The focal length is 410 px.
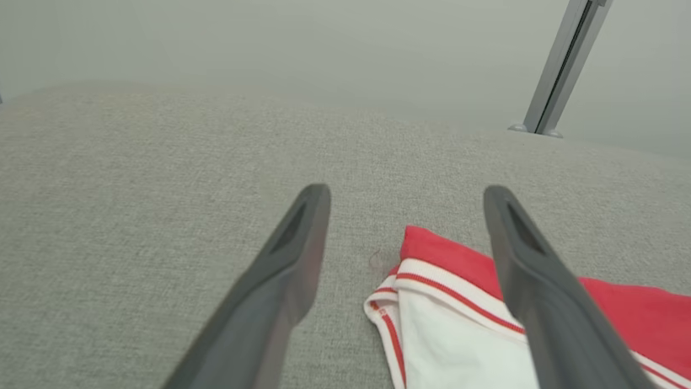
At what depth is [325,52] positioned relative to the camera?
2.291 ft

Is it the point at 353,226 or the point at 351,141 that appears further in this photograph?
the point at 351,141

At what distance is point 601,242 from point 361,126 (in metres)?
0.228

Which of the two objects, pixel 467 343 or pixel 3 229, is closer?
pixel 467 343

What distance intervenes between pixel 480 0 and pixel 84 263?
605mm

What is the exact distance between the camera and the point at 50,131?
0.352m

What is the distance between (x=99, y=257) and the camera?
0.801 feet

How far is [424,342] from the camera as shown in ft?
0.637

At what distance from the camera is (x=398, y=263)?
0.246 metres

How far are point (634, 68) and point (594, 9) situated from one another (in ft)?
0.437

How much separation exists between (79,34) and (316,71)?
398 mm

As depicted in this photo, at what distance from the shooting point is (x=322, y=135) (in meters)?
0.371

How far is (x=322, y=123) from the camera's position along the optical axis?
1.296ft

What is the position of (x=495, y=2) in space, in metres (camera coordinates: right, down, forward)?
(0.232, -0.303, 0.603)

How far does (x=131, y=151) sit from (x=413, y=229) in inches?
8.56

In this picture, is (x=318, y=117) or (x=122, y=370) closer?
(x=122, y=370)

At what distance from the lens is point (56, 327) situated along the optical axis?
0.210 m

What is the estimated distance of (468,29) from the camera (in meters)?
0.634

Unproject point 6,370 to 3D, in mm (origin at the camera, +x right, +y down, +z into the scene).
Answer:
(-139, 73, 195)

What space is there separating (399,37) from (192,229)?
0.517 meters

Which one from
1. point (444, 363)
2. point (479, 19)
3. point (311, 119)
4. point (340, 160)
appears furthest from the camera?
point (479, 19)

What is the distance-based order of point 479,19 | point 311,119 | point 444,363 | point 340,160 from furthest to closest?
1. point 479,19
2. point 311,119
3. point 340,160
4. point 444,363

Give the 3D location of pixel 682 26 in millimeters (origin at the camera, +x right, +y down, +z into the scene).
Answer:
(545, -274, 570)
